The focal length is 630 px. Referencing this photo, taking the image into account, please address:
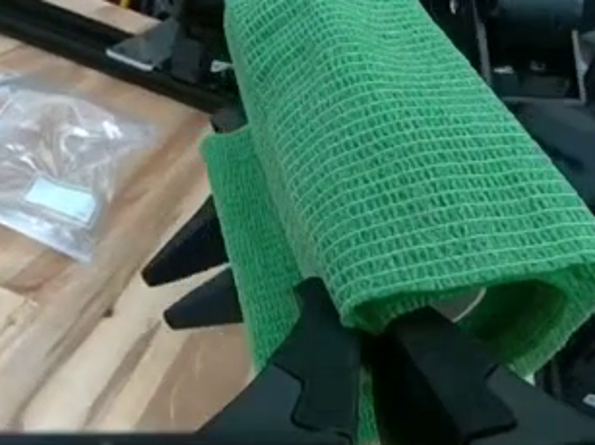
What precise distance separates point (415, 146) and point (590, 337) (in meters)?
0.628

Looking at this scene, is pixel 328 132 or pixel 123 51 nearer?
pixel 328 132

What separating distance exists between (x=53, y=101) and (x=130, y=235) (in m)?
0.114

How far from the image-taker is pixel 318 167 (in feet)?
0.354

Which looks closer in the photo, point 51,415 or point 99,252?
point 51,415

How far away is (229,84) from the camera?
0.640 m

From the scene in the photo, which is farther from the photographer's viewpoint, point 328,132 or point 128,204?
point 128,204

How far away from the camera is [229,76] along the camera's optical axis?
637mm

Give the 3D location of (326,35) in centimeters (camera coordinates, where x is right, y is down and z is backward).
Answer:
(0.6, -3.7, -12.4)

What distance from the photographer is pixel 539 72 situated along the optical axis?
0.313 meters

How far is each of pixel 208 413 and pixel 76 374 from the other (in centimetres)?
7.5

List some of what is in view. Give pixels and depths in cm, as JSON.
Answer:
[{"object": "bandage", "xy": [402, 144], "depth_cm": 10.5}]

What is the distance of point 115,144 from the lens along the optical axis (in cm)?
47.4

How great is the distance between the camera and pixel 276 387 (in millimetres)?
69

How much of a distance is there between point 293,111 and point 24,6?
67.0 centimetres

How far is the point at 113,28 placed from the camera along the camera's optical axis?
2.278 feet

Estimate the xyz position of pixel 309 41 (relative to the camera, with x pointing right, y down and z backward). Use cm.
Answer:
(0.2, -3.6, -12.4)

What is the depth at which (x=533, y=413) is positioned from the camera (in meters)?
0.063
